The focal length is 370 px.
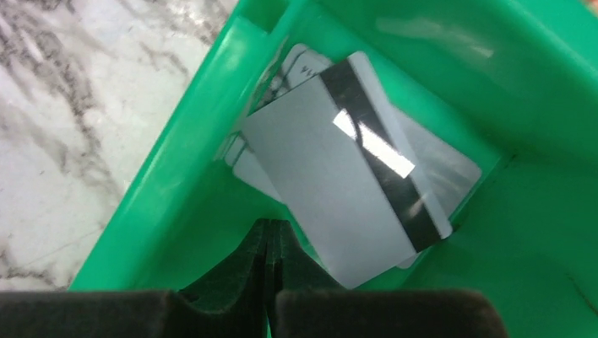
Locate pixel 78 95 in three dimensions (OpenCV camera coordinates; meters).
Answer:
(-0.084, -0.028, 0.137)

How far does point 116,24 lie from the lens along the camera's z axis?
13.4 cm

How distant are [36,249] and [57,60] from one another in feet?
0.257

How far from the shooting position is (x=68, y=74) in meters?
0.135

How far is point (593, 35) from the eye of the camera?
0.070m

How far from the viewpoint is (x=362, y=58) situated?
0.137 metres

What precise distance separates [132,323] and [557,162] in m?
0.139

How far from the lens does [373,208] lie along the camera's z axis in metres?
0.151

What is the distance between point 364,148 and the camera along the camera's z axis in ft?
0.477

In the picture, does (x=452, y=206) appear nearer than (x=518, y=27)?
No

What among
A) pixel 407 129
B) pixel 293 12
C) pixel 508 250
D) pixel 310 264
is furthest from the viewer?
pixel 407 129

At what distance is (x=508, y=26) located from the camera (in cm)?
7.3

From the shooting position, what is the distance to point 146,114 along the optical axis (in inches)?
5.55

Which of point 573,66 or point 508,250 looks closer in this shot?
point 573,66

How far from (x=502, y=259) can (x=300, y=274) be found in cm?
7.9

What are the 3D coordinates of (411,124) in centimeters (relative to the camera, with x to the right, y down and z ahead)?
(4.4, -1.8, 14.6)

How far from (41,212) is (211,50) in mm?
125
